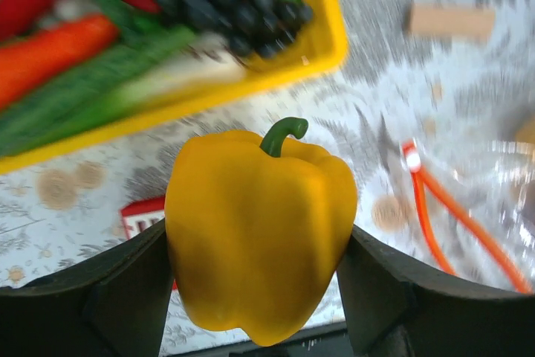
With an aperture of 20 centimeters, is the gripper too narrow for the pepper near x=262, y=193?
No
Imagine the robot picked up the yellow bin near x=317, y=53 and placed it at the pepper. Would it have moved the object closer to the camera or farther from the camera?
Closer
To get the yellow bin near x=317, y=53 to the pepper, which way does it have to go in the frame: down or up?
Down
